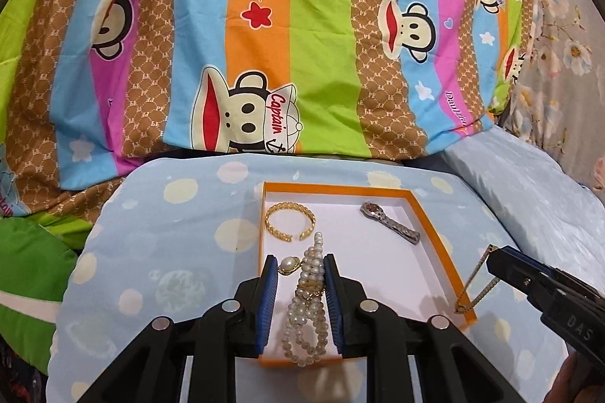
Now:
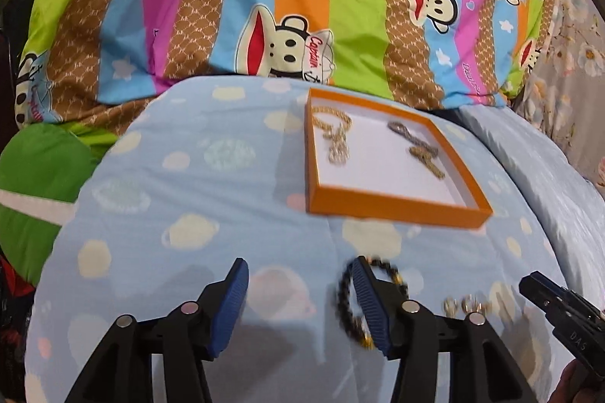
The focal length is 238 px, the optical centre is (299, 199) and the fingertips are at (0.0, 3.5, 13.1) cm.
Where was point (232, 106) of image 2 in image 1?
[182, 215]
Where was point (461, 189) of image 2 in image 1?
[442, 279]
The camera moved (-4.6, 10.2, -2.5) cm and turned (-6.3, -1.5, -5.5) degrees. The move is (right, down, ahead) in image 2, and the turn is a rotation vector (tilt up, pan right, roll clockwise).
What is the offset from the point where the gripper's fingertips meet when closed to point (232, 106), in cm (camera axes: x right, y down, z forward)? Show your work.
Same point in image 1: (182, 215)
Lens distortion: too large to triangulate
Depth by eye ~ 29.8 cm
Right of the camera ~ -9.1 cm
Down from the camera ~ -12.7 cm
Offset = (right, down, depth) - fingertips = (-9.1, -12.7, 29.8) - (0.0, 3.5, 13.1) = (-9.1, -16.2, 16.7) cm
If I closed now, would that point be between the fingertips? no
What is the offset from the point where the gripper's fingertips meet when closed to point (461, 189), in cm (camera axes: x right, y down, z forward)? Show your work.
Same point in image 1: (442, 279)
Lens distortion: too large to triangulate
Depth by eye ~ 25.6 cm
Right of the camera ~ 21.0 cm
Down from the camera ~ -1.4 cm
Offset = (right, down, depth) - fingertips = (21.0, -1.4, 25.6) - (0.0, 3.5, 13.1) = (21.0, -4.9, 12.5) cm
If I closed now, would that point be between the fingertips? no
